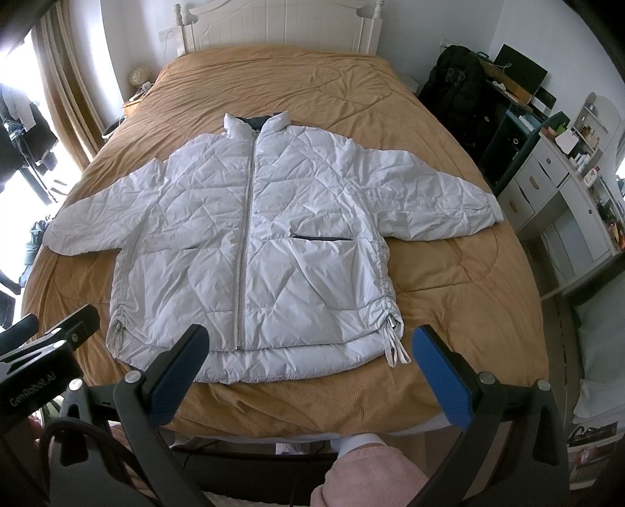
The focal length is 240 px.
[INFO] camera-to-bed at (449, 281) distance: 56.4cm
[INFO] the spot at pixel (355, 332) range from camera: 46.8cm
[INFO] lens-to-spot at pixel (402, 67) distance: 156.6cm
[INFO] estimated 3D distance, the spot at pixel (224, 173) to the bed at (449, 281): 72.5cm
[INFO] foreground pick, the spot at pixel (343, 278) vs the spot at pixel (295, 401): The spot at pixel (295, 401)
